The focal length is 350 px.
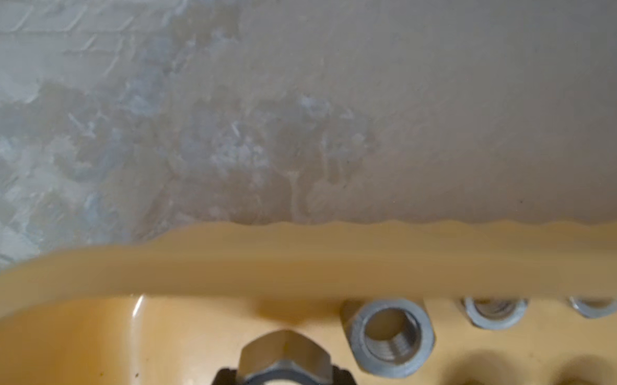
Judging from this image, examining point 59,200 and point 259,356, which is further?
point 59,200

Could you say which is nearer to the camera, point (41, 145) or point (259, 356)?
point (259, 356)

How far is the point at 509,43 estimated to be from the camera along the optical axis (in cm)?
10.7

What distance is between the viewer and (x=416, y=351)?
0.347 ft

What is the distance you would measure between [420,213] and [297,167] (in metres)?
0.041

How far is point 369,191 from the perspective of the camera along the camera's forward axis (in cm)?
11.2

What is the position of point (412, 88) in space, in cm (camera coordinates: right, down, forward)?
(3.1, -2.9, 10.8)

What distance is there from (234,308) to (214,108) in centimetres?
6.0

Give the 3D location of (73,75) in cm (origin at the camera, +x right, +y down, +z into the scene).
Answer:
(-7.3, -3.4, 10.4)

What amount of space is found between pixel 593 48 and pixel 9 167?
0.182m

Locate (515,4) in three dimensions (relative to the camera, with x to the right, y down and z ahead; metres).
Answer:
(0.059, -0.050, 0.106)

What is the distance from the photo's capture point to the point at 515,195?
0.114 meters

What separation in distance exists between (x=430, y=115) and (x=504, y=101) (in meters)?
0.022

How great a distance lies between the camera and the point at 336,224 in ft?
0.371

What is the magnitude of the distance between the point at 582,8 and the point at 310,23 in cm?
7.7

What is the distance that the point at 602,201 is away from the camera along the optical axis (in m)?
0.115

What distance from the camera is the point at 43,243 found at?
0.113 meters

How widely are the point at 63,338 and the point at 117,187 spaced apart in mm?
44

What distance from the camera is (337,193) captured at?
11.2cm

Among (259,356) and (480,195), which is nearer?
(259,356)

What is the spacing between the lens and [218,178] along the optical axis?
110 millimetres
